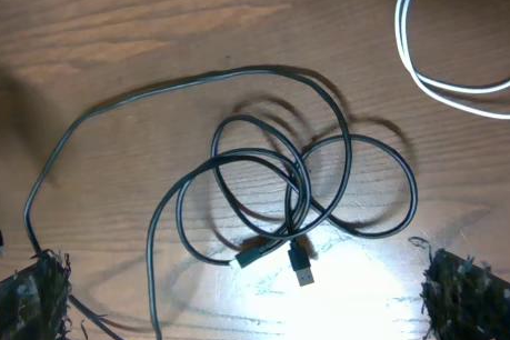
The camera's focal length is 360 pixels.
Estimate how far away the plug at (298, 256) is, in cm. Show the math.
True size ~ 3.8 cm
Endpoints: (293, 240), (307, 283)
Size in the image = sqrt((307 - 293)**2 + (283 - 240)**2) = 45 px
Depth = focal length * true size / size in the image = 360 * 3.8 / 45 = 30.4 cm
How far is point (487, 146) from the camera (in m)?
0.26
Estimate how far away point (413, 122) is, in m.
0.27
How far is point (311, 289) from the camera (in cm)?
30.6
